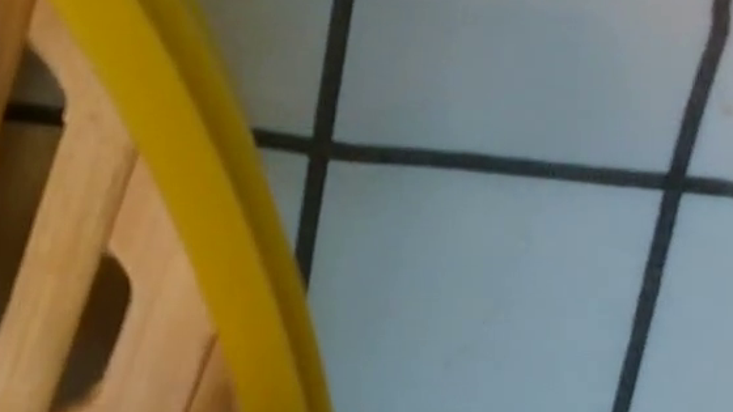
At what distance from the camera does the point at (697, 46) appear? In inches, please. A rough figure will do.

about 6 in

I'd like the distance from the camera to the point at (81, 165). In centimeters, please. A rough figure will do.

about 12 cm

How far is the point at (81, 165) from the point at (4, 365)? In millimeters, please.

about 23 mm

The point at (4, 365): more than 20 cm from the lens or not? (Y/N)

N

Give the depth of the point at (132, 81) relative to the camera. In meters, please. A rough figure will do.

about 0.08 m

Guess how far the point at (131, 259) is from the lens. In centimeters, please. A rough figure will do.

about 12 cm

